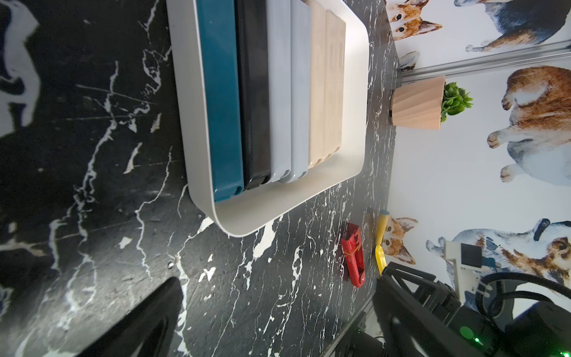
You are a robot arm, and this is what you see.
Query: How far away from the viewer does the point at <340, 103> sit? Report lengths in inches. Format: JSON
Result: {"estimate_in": 9.2}
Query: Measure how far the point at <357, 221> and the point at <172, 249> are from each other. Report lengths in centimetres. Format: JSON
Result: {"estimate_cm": 40.1}
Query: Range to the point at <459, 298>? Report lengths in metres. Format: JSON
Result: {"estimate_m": 0.306}
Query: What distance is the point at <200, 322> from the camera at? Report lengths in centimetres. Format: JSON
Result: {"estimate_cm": 15.8}
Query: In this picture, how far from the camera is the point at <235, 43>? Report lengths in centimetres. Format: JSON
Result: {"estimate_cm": 11.6}
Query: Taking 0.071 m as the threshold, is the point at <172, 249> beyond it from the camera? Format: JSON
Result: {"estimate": true}
